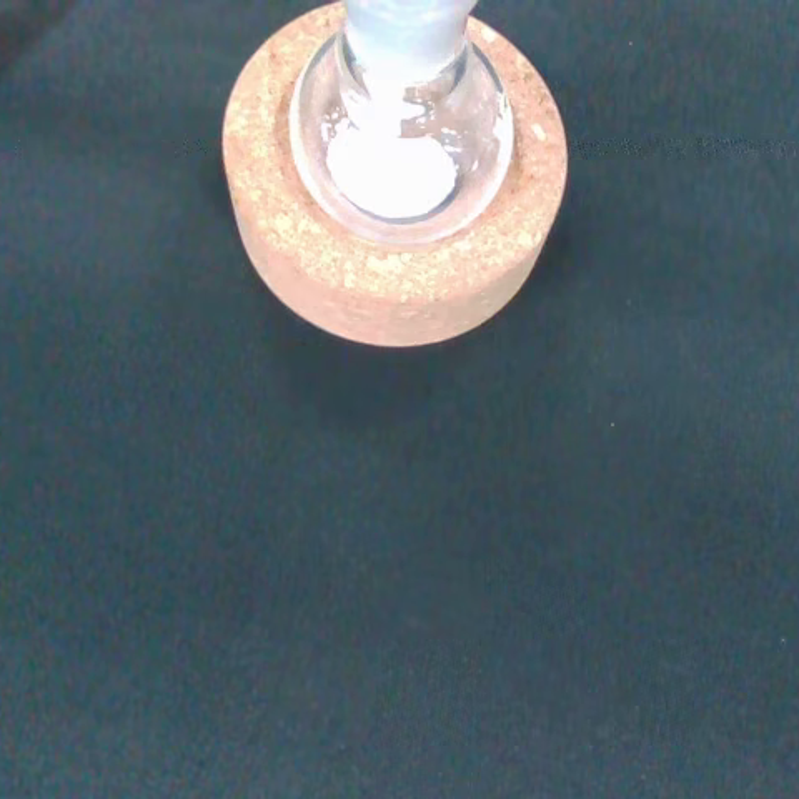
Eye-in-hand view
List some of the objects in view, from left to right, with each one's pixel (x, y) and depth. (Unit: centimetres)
1. cork ring stand: [345, 285], 22.4 cm
2. clear glass flask: [401, 130], 21.6 cm

